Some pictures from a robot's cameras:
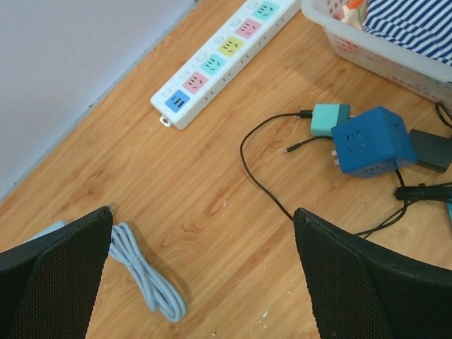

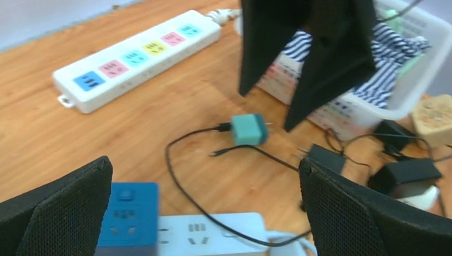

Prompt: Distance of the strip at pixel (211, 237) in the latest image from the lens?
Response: Roughly 32.6cm.

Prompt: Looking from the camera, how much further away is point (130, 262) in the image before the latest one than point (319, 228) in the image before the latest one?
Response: Roughly 29.3cm.

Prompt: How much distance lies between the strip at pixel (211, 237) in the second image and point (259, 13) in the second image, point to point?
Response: Roughly 22.2cm.

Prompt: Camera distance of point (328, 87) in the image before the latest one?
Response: Roughly 45.8cm.

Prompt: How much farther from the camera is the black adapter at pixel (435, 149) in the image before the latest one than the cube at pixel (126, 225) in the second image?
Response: 9.6cm.

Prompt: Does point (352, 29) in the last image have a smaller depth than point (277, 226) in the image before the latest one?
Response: Yep.

